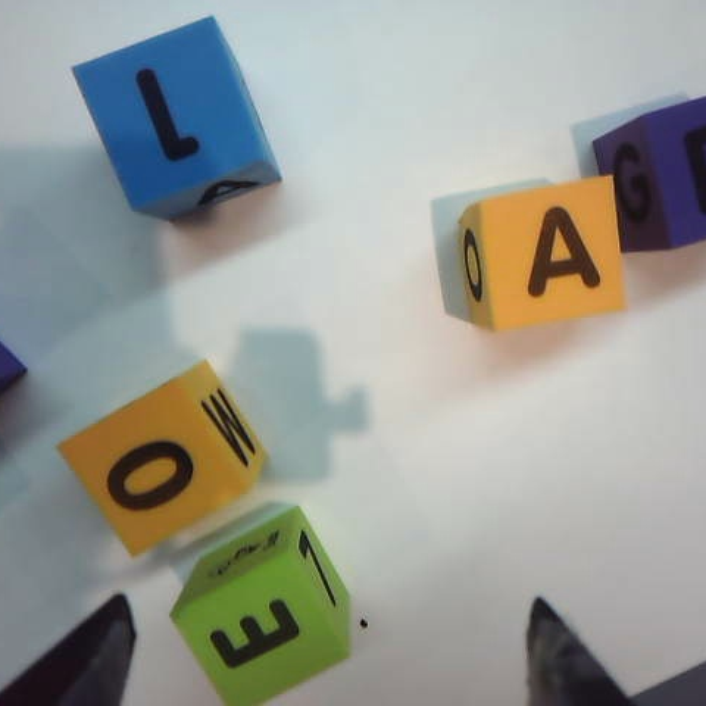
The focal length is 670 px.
Question: Splitting the image down the middle, would the left piece hold less or more of the yellow-orange cube at (177, 452) than the right piece?
Answer: more

Question: If a scanner read this picture from top to bottom, which of the green block at (261, 606) or the blue block at (169, 103) would get scanned first?
Answer: the blue block

Question: If the arm reached for the image centre instead of the blue block at (169, 103), which way would it be off from the blue block at (169, 103), left or right?
Answer: right

